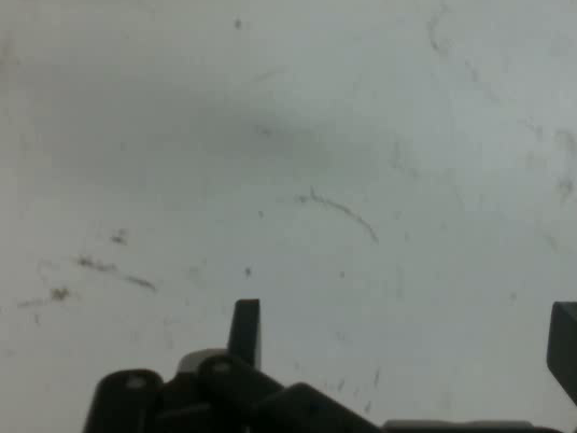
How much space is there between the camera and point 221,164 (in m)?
0.39

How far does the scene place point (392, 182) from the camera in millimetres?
395

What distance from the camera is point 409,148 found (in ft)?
1.31

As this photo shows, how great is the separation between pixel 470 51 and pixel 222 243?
198mm

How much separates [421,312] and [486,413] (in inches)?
2.62

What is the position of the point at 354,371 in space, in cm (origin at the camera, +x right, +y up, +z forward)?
(3.8, -8.9, 37.9)

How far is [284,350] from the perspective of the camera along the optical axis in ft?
1.24

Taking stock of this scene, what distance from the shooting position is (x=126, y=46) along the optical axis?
403mm

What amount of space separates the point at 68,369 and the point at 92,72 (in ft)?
0.58

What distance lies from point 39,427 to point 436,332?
23.0 cm

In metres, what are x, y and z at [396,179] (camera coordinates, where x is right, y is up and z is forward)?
(0.066, 0.023, 0.396)

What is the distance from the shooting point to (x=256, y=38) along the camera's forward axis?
1.346 feet

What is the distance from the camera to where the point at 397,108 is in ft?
1.32

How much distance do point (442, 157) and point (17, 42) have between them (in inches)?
10.58

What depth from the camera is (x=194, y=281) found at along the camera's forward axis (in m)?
0.38

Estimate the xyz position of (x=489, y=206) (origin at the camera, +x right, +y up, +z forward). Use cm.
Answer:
(12.2, 0.6, 39.6)

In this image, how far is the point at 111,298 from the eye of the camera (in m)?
0.38

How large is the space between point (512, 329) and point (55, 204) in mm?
278
